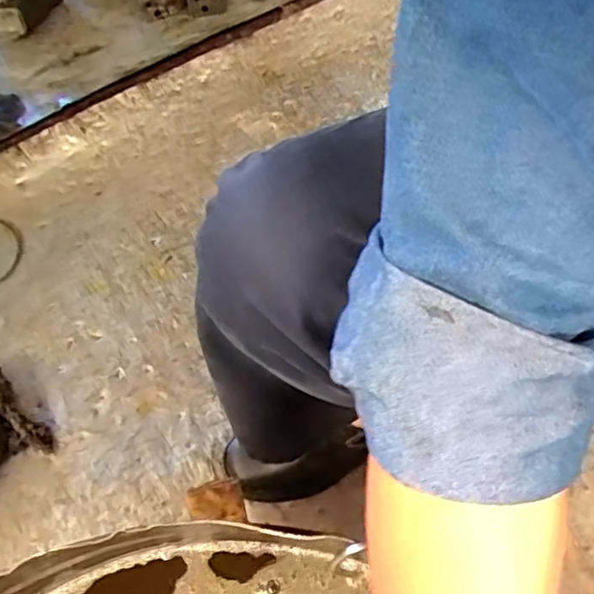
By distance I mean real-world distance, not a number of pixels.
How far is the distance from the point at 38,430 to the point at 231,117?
513 mm

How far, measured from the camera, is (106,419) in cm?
77.4

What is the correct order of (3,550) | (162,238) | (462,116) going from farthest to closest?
(162,238) → (3,550) → (462,116)

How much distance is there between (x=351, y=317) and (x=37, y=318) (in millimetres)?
740

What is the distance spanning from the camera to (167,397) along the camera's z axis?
781mm

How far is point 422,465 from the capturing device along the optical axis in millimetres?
218

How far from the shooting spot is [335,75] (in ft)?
3.191

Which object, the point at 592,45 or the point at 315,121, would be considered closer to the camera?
the point at 592,45

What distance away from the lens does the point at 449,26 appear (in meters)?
0.174

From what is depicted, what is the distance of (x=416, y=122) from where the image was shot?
0.626ft

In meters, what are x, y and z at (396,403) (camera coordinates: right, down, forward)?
(0.035, 0.037, 0.213)

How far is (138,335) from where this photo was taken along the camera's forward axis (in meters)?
0.825

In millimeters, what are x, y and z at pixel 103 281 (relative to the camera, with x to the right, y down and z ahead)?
(-273, -22, 871)

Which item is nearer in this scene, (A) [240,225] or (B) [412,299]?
(B) [412,299]

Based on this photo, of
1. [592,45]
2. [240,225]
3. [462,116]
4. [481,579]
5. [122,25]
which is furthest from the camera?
[122,25]

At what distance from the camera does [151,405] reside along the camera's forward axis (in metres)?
0.777

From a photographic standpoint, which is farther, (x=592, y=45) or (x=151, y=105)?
(x=151, y=105)

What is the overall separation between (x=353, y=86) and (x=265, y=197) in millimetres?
735

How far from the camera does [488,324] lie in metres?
0.200

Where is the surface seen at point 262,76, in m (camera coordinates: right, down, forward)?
(-0.053, -0.343, 0.954)

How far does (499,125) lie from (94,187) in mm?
837

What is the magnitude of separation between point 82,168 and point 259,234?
0.731m

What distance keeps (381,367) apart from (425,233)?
0.049m
